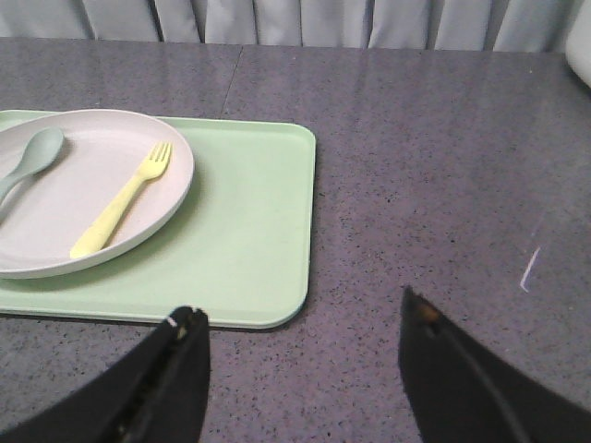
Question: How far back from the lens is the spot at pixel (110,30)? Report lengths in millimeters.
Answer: 702

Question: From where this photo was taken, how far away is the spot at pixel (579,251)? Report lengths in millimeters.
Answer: 386

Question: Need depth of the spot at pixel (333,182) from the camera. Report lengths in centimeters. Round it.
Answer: 45

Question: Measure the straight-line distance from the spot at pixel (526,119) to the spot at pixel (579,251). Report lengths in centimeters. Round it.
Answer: 22

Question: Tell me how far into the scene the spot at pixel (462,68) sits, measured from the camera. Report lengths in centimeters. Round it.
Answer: 64

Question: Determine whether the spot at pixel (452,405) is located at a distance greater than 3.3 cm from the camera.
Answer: Yes

